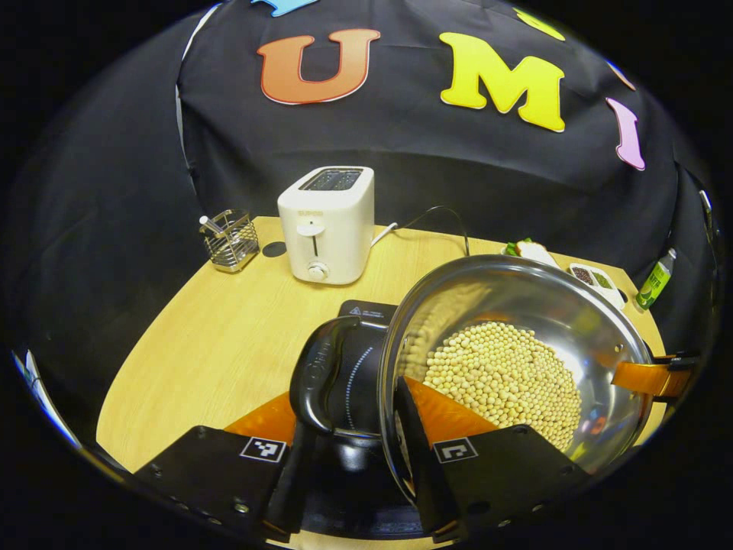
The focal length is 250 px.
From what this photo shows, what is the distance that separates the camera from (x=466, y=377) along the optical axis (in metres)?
0.169

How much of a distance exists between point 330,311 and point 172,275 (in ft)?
1.913

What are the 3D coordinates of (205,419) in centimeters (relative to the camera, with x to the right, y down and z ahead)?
(-19.2, 19.4, 19.3)

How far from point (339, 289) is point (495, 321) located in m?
0.239

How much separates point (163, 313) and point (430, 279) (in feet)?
1.429

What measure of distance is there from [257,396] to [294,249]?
0.235 metres

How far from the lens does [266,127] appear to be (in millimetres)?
467

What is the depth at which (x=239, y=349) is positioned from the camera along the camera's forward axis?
11.08 inches

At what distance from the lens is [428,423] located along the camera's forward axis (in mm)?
82

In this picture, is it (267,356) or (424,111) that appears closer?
(267,356)

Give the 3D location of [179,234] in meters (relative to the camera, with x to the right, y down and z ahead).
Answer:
(-0.550, -0.138, 0.552)

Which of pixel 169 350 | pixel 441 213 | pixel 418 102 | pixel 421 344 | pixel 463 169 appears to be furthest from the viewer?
pixel 441 213

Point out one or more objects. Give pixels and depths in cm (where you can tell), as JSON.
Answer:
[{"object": "wire holder", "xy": [230, 241]}, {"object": "pot", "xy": [515, 359], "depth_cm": 17.9}, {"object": "white toaster", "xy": [328, 223], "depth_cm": 30.8}, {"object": "black side handle", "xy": [318, 374], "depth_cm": 10.5}, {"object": "induction cooktop", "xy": [359, 359], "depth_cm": 23.5}]

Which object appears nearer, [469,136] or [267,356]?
[267,356]

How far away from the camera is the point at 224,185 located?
580 millimetres

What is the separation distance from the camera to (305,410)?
90 mm

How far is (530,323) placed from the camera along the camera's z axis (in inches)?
8.23

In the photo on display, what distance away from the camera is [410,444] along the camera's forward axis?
72 millimetres
